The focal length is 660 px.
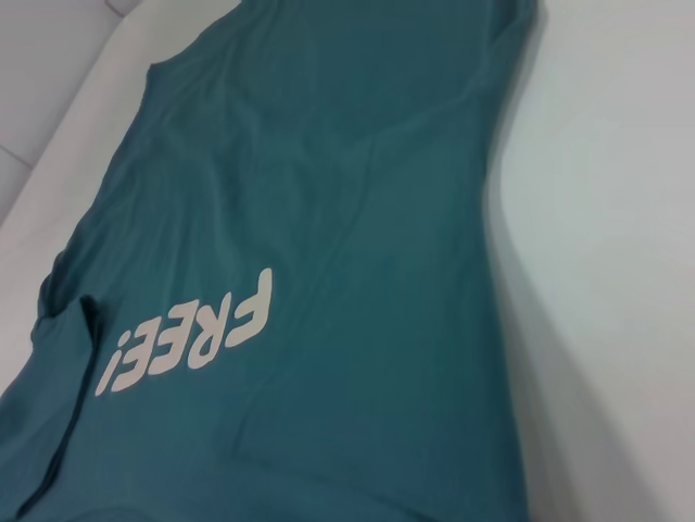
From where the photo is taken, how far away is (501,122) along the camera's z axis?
338mm

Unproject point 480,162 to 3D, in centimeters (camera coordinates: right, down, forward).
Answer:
(6.4, -5.1, 33.0)

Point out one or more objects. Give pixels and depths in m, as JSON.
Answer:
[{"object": "shirt", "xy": [348, 218], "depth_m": 0.376}]

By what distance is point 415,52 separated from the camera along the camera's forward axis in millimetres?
428

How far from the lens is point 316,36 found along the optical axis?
0.558 meters

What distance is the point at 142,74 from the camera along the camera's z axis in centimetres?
91.7

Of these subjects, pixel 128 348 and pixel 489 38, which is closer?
pixel 489 38

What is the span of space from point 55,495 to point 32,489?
2.9cm

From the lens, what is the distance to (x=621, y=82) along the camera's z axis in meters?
0.297

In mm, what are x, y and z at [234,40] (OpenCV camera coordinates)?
(-126, -236, 701)

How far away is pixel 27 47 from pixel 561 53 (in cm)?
105.9

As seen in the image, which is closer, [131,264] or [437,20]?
[437,20]

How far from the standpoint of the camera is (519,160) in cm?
31.3

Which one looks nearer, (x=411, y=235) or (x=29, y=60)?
(x=411, y=235)

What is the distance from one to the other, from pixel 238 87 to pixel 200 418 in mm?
351

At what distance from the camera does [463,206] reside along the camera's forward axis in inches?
12.61

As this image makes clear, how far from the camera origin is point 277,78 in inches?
22.18

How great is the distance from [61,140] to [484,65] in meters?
0.873
